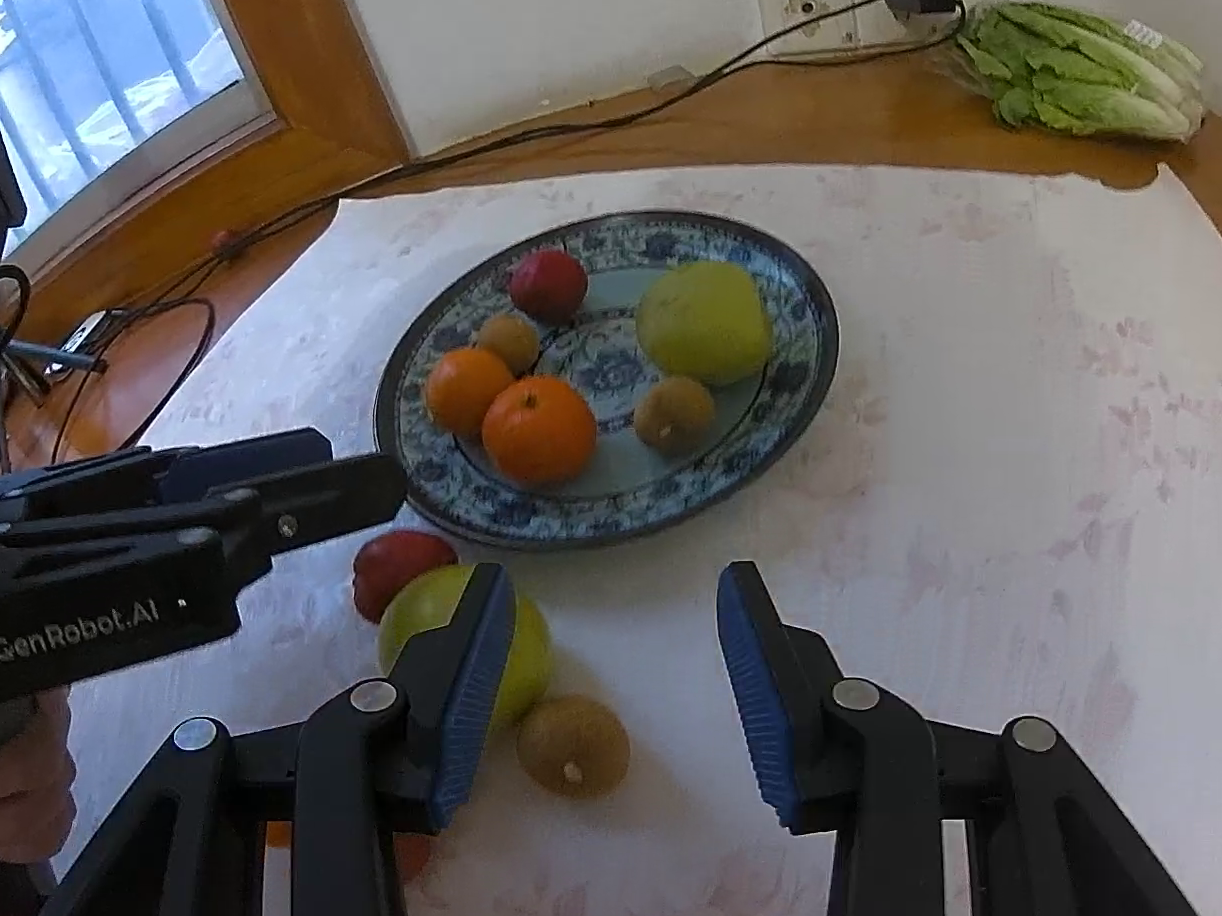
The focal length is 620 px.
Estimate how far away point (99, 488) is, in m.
0.130
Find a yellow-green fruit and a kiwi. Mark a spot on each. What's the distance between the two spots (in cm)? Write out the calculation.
Yellow-green fruit: at (698, 320), depth ≈ 18.7 cm
Kiwi: at (570, 739), depth ≈ 12.8 cm
Offset in the image plane ≈ 11.0 cm
Depth offset = 18.7 - 12.8 = 5.9 cm
Total distance = sqrt(offset in the image plane^2 + depth offset^2) = sqrt(11.0^2 + 5.9^2) = 12.5 cm
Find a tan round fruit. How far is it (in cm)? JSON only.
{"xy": [509, 338], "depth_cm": 22.9}
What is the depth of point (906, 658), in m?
0.141
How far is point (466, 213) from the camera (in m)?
0.381
